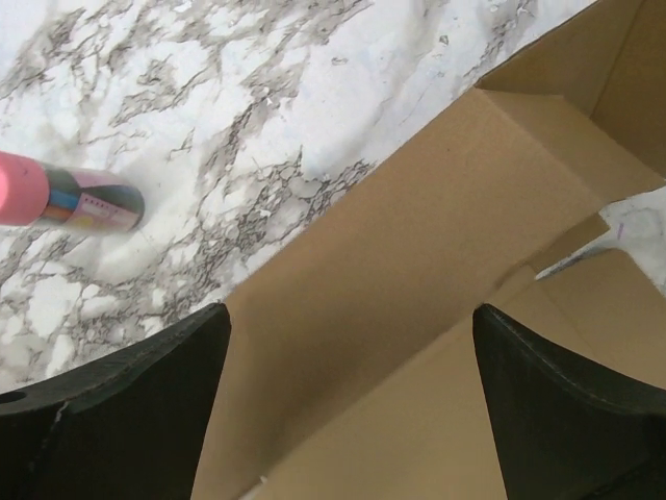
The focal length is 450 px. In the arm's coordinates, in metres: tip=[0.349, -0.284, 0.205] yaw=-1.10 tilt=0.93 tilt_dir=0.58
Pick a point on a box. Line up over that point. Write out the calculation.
Box: at (411, 259)
Spot straight below the gripper: (349, 312)
Offset right in the picture ≈ 0.020 m
Offset up in the picture ≈ 0.018 m
Picture right, in the arm's axes = (cos(yaw), sin(yaw)) = (cos(-1.10), sin(-1.10)) = (0.454, -0.891)
Picture up, in the arm's axes = (-sin(yaw), cos(yaw)) = (0.891, 0.454)
Move = offset right × picture right + offset up × picture up = 0.020 × (0.454, -0.891) + 0.018 × (0.891, 0.454) = (0.025, -0.010) m
Goal = tip + move = (0.349, -0.284) + (0.025, -0.010) = (0.374, -0.294) m
Length of the move = √(0.025² + (-0.010)²) = 0.027 m
Lined up before moving (within 0.02 m)? 0.027 ≥ 0.02, so no
